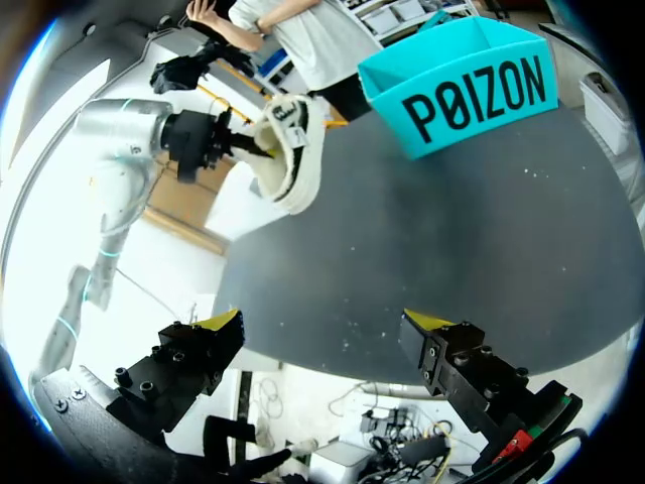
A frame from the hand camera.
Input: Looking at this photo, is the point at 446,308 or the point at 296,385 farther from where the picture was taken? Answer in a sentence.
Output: As for the point at 446,308 and the point at 296,385, the farther away is the point at 296,385.
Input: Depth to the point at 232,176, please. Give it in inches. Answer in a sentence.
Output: From the look of it, the point at 232,176 is 33.1 in from the camera.
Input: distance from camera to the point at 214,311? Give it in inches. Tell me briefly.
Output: The point at 214,311 sits 28.6 in from the camera.
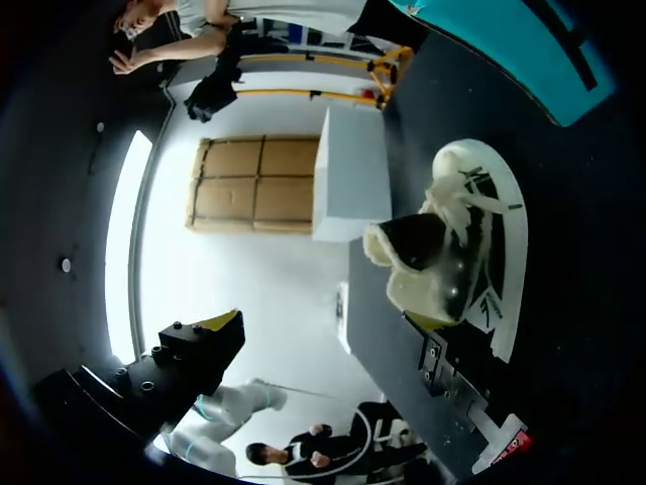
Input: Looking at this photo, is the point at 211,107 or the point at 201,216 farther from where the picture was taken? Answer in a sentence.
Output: As for the point at 211,107 and the point at 201,216, the farther away is the point at 201,216.
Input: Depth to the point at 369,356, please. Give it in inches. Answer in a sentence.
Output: From the look of it, the point at 369,356 is 19.3 in from the camera.
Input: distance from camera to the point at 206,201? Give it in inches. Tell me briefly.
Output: The point at 206,201 sits 58.4 in from the camera.
